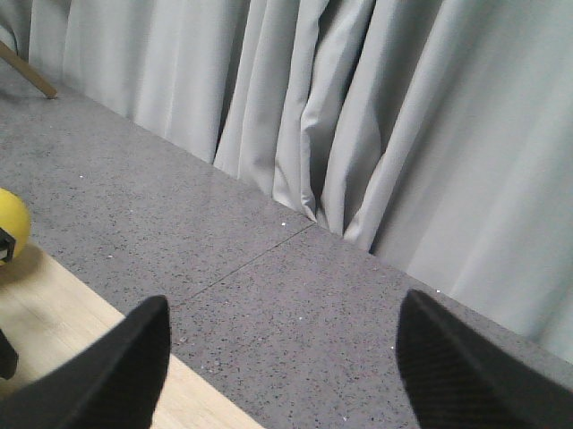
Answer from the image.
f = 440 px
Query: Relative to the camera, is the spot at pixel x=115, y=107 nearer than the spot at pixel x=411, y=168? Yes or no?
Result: No
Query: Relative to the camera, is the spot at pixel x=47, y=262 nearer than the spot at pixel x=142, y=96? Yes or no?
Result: Yes
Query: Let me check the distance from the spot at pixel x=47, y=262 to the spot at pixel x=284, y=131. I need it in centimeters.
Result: 33.8 centimetres
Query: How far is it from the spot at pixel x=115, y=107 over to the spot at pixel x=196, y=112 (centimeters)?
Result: 19.7 centimetres
